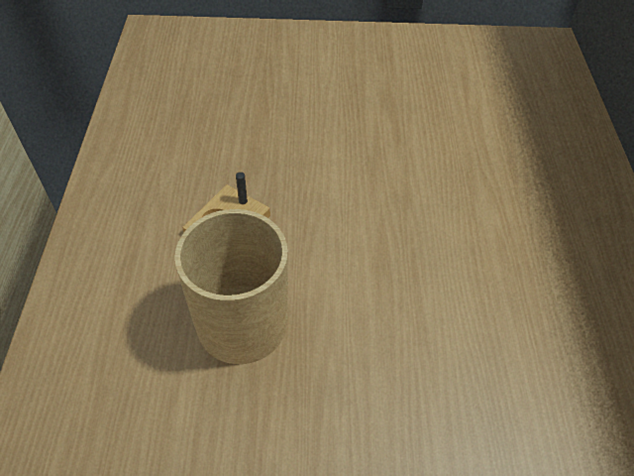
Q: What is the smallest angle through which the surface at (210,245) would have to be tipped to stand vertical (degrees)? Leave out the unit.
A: 0
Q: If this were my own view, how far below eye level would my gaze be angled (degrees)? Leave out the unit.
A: 53
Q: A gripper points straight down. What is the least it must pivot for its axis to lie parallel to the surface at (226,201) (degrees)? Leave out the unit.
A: 90
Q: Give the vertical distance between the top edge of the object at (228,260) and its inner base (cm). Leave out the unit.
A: 13
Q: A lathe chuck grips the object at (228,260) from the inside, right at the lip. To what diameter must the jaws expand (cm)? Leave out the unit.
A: 9
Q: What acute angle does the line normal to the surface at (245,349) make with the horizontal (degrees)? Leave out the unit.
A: 1
